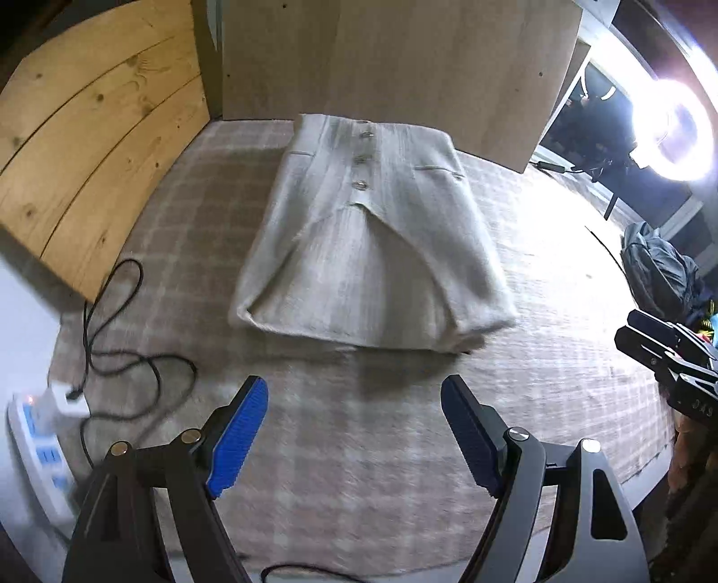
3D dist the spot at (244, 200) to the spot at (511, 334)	31.7 cm.
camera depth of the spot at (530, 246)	31.3 cm.
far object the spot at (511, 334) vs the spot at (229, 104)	The spot at (229, 104).
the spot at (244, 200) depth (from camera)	27.4 cm.
